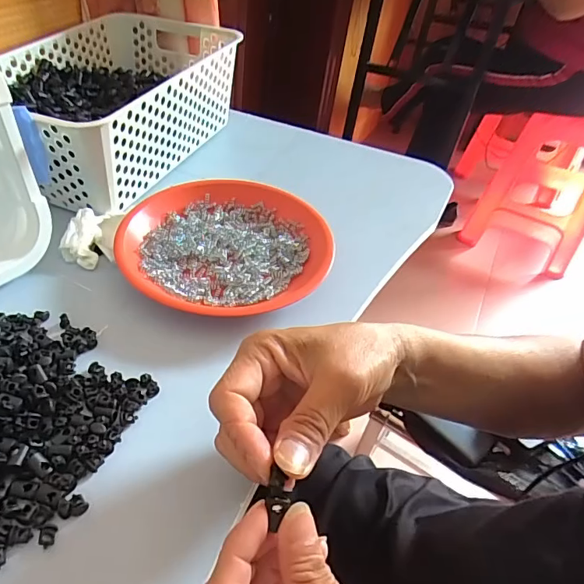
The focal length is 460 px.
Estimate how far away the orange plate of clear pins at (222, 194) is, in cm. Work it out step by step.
Endpoints: (112, 249), (334, 249)
True size ~ 21.1 cm
Size in pixels = 334 - 112 = 222 px
Distance from the camera = focal length * true size / size in pixels = 460 * 21.1 / 222 = 43.7 cm
